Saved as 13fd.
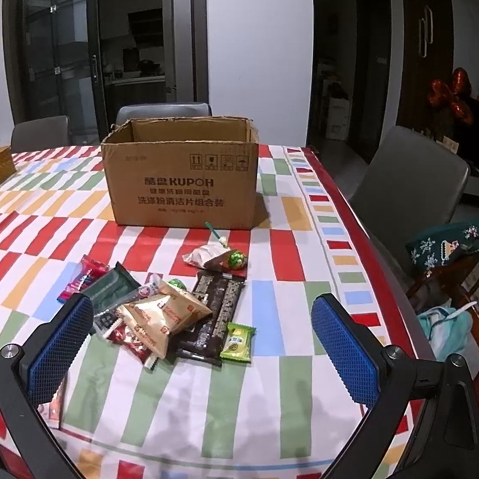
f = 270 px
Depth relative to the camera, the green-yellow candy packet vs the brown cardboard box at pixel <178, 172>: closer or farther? closer
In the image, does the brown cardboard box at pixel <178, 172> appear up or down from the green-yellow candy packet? up
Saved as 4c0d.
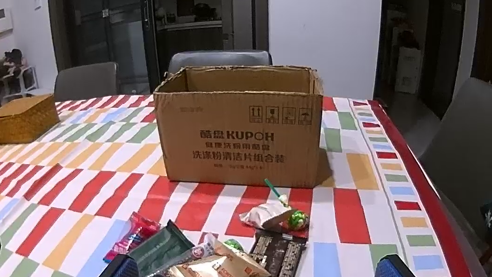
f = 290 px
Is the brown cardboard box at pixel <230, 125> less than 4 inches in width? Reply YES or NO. NO
